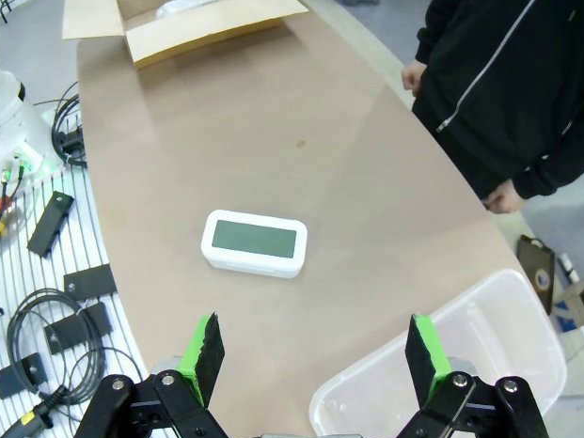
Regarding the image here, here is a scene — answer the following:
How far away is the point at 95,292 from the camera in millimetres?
567

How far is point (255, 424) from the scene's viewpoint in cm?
38.4

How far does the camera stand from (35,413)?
425 mm

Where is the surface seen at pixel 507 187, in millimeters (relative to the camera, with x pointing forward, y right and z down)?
(633, 463, -70)

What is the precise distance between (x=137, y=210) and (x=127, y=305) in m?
0.150

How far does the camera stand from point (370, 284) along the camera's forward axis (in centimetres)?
47.5

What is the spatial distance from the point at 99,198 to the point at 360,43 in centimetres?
204.5

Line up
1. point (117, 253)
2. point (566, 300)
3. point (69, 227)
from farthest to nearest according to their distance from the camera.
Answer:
point (566, 300) > point (69, 227) > point (117, 253)

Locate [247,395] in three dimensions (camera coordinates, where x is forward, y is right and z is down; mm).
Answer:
(400, -58, 228)

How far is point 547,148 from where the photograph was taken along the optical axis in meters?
0.524

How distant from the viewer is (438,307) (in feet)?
1.521

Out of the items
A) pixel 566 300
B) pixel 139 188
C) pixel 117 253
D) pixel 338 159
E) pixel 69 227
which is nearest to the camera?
pixel 117 253

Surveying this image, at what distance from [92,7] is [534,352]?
41.90 inches

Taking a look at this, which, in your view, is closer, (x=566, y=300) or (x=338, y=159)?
(x=338, y=159)

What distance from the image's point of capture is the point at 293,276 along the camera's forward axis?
448 mm

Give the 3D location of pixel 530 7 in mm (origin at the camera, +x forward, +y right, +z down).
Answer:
(378, 386, -346)

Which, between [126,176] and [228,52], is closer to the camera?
[126,176]

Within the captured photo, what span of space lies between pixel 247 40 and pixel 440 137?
0.476 m

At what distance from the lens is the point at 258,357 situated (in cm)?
42.2

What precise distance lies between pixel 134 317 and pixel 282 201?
278 mm

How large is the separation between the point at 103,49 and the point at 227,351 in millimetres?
735

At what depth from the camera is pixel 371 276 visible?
0.479 meters

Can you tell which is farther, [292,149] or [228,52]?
[228,52]
